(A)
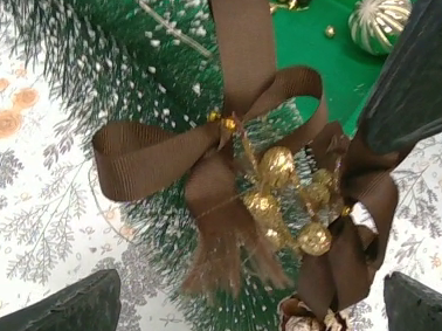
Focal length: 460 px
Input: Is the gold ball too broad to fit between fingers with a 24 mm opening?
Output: No
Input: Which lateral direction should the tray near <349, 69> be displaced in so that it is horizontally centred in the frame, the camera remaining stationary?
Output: Left
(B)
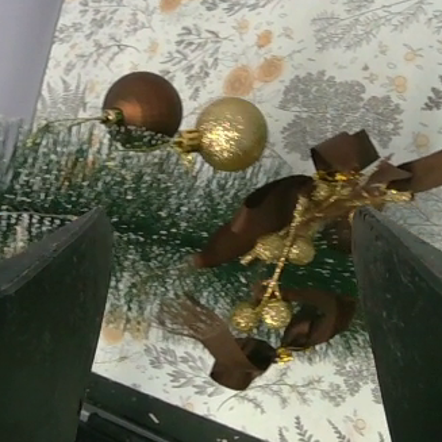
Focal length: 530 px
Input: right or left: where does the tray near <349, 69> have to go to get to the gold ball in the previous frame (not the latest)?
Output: Left
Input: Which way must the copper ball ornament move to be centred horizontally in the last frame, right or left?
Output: Right
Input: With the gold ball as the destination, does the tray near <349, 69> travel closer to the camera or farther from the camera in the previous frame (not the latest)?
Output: Closer
